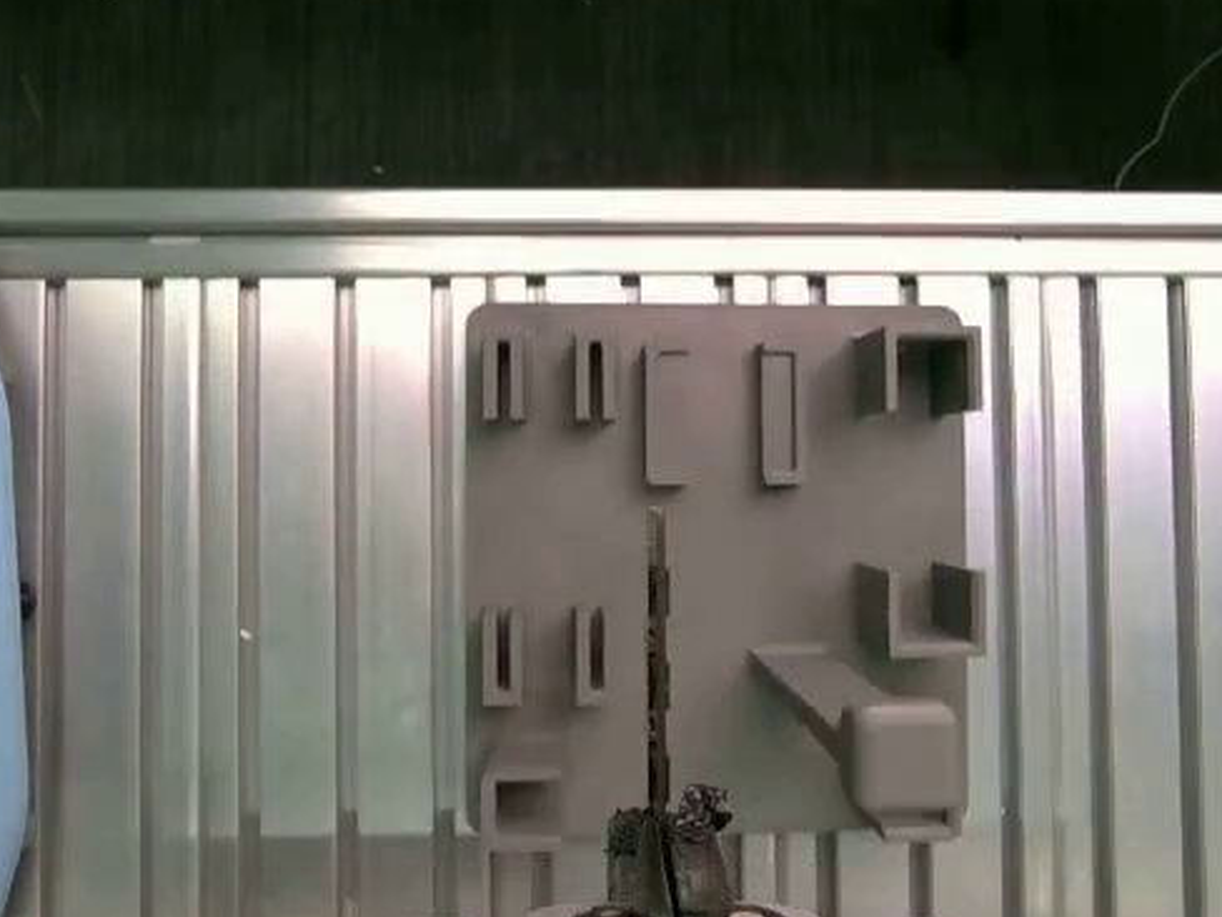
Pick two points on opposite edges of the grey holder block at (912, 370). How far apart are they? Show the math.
Real size ~ 4.7 cm
Endpoints: (857, 370), (980, 370)
Size in pixels = 980 - 857 = 123 px
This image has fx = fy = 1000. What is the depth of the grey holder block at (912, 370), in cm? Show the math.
Depth = focal length * real size / size in pixels = 1000 * 4.7 / 123 = 38.2 cm
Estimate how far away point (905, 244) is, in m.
0.425
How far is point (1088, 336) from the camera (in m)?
0.428
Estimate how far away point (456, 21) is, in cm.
125.3
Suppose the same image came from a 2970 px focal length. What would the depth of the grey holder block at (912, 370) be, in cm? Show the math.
Depth = focal length * real size / size in pixels = 2970 * 4.7 / 123 = 113.5 cm
